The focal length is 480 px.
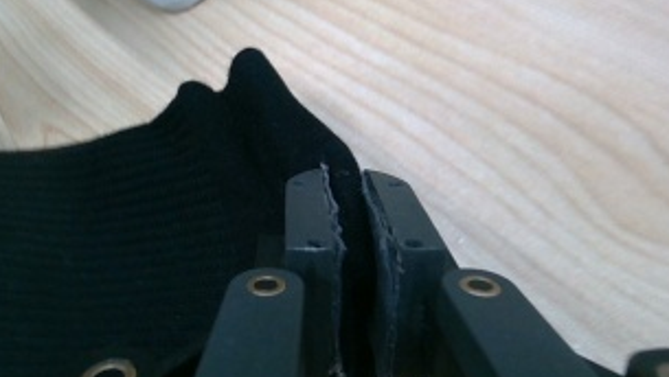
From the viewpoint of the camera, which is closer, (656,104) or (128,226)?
(128,226)

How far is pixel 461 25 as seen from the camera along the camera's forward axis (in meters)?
0.181

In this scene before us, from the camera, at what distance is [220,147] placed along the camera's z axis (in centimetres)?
12.9

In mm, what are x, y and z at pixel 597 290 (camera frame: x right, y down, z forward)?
(64, 25, 122)

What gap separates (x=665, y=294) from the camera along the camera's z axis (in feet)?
0.393

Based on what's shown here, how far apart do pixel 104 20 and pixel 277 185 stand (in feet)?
0.503

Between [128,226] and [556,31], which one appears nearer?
[128,226]

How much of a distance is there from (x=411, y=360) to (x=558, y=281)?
0.062 metres

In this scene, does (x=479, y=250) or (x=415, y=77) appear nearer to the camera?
(x=479, y=250)

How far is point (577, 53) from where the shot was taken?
0.166 m

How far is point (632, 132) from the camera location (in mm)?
146

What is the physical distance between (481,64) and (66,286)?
14.5cm

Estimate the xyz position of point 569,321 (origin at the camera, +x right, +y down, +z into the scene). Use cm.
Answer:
(5.6, 3.2, 11.8)

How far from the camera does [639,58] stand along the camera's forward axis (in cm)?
16.2

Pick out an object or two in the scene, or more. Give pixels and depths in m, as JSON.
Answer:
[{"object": "cloth", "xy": [91, 233], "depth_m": 0.122}]

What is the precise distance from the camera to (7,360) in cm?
9.4

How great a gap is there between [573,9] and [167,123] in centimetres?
15.0

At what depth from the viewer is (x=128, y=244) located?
0.387 feet
